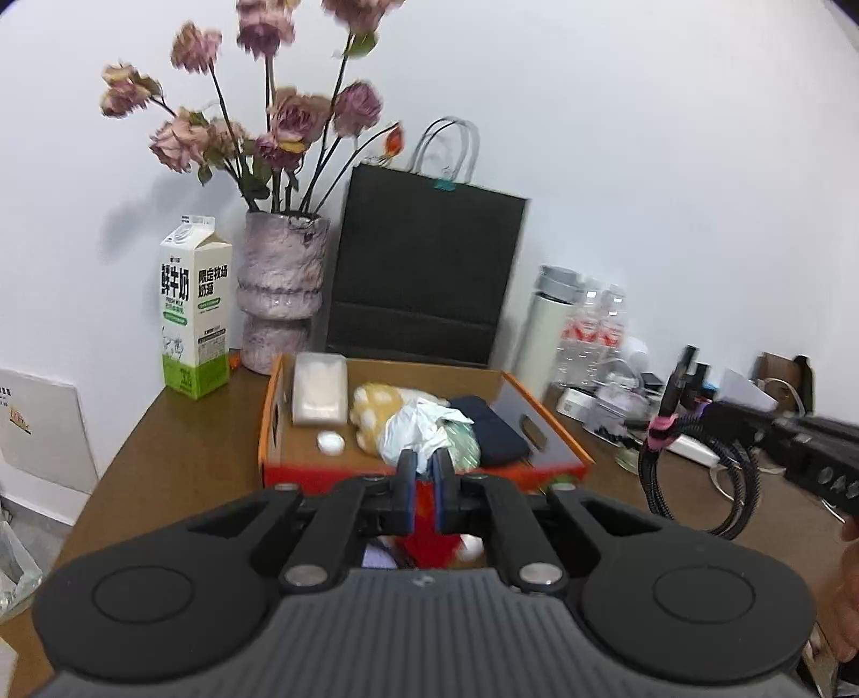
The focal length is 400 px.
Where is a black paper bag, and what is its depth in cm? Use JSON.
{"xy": [424, 274], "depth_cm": 55.6}
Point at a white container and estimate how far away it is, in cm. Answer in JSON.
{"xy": [320, 390], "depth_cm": 45.5}
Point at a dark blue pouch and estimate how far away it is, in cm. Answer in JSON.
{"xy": [492, 430], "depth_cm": 48.8}
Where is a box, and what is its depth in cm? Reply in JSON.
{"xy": [269, 408], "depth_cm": 36.4}
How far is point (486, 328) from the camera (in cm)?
59.3
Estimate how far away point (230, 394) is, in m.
0.50
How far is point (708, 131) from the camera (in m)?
0.61
